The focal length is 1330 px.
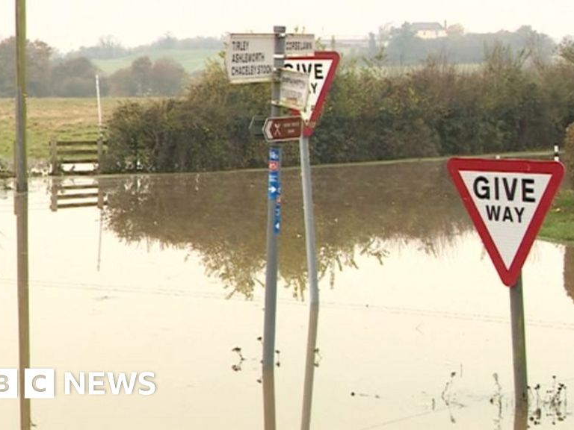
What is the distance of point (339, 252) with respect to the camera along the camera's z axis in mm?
17208

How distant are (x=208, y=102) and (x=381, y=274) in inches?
653

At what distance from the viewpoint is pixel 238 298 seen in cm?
1361

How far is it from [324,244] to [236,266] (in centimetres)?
246

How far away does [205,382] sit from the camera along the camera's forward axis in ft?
32.2

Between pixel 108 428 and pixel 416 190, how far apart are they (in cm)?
1861

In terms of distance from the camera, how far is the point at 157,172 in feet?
101

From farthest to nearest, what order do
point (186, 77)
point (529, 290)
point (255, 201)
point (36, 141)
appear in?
1. point (36, 141)
2. point (186, 77)
3. point (255, 201)
4. point (529, 290)

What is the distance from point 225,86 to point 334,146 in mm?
3613

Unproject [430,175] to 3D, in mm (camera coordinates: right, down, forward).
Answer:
(3280, -895, 30171)

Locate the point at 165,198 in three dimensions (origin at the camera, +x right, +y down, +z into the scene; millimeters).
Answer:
(-2236, -310, 24475)

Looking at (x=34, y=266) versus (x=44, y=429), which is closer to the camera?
(x=44, y=429)

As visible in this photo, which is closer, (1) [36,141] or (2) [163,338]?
(2) [163,338]

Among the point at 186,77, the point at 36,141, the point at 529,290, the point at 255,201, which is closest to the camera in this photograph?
the point at 529,290

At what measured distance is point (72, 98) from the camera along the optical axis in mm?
62763

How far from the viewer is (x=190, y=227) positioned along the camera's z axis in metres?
19.8

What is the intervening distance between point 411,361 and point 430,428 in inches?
79.5

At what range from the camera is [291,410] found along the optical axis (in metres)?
9.06

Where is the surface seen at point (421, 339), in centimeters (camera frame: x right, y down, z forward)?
(118, 109, 1154)

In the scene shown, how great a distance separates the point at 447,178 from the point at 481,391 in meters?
19.9

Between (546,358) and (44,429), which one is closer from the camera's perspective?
(44,429)

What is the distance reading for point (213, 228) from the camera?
1954cm

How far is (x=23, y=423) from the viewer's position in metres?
8.61
